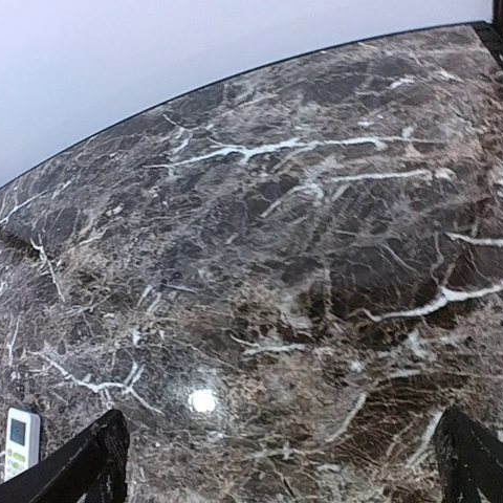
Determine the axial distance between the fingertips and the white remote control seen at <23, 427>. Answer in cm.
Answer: About 11.9 cm along the axis.
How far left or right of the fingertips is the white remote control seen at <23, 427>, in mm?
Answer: Something like 283 mm left.
